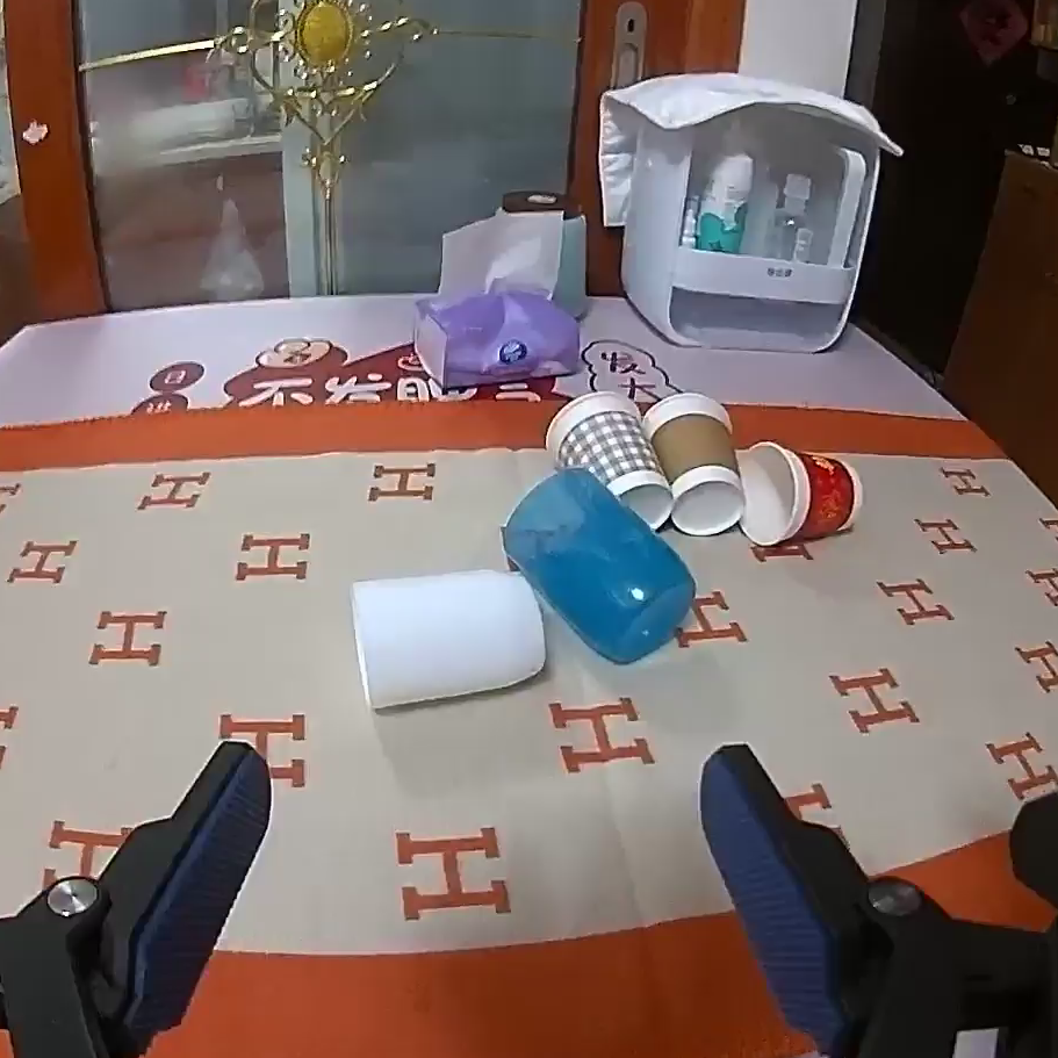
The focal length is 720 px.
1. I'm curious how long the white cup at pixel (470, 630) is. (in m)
approximately 0.09 m
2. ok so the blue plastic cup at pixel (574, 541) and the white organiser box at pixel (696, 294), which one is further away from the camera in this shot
the white organiser box
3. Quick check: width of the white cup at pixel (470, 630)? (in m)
approximately 0.06 m
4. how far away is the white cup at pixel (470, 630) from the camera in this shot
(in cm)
approximately 35 cm
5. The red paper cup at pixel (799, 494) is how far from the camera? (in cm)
approximately 45 cm
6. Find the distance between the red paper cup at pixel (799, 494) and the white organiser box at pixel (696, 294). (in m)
approximately 0.37 m
